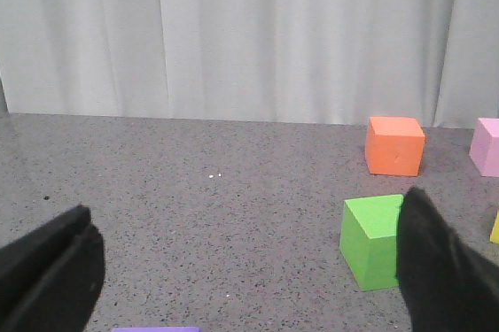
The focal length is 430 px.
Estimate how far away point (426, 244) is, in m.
0.09
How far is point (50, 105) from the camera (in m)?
0.76
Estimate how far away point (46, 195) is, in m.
0.55
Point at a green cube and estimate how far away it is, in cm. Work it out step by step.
Position in the image: (369, 250)
Endpoints: (367, 290), (372, 197)
Apparent span = sqrt((372 - 367)**2 + (290 - 197)**2) = 93 px
Physical span ~ 8.7 cm
Distance = focal length * physical span / apparent span = 430 * 8.7 / 93 = 40.2 cm
